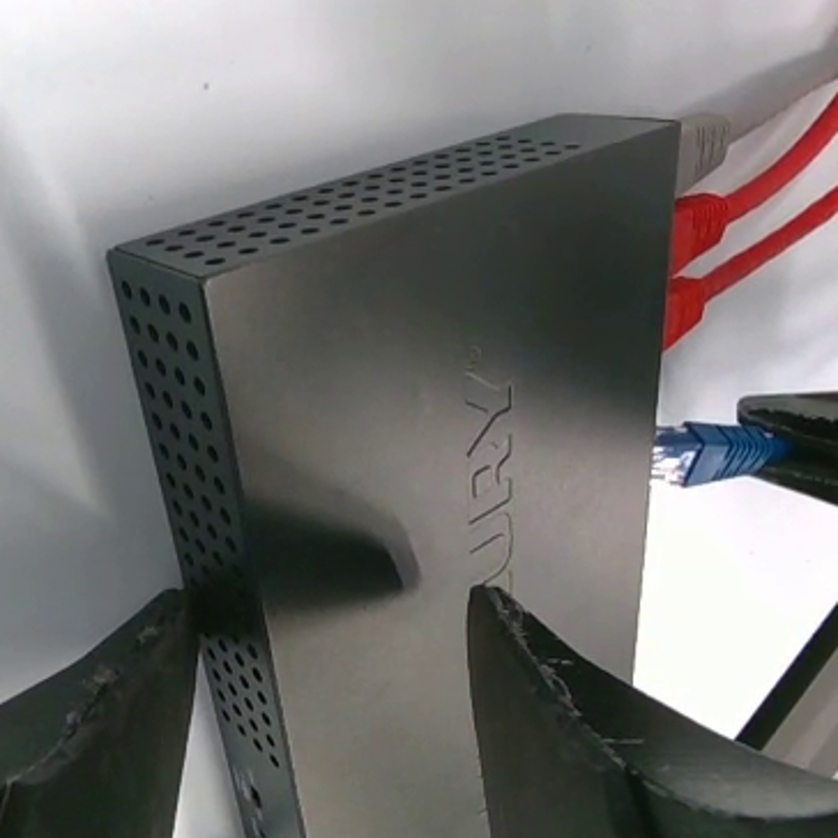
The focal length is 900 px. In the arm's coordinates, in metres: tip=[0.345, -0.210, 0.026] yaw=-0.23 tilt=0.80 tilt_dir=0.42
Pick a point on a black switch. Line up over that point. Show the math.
Black switch: pixel (427, 404)
Spot straight below the gripper: (330, 608)
Offset right in the picture ≈ 0.015 m
Offset up in the picture ≈ 0.033 m
Picture right, in the arm's axes = (cos(yaw), sin(yaw)) = (cos(-0.23), sin(-0.23)) = (0.974, -0.228)
Picture up, in the arm's axes = (-sin(yaw), cos(yaw)) = (0.228, 0.974)
Move = offset right × picture right + offset up × picture up = 0.015 × (0.974, -0.228) + 0.033 × (0.228, 0.974) = (0.022, 0.029) m
Goal = tip + move = (0.345, -0.210) + (0.022, 0.029) = (0.367, -0.181) m
Length of the move = √(0.022² + 0.029²) = 0.036 m
Lined up already (within 0.02 m)? 0.036 ≥ 0.02, so no
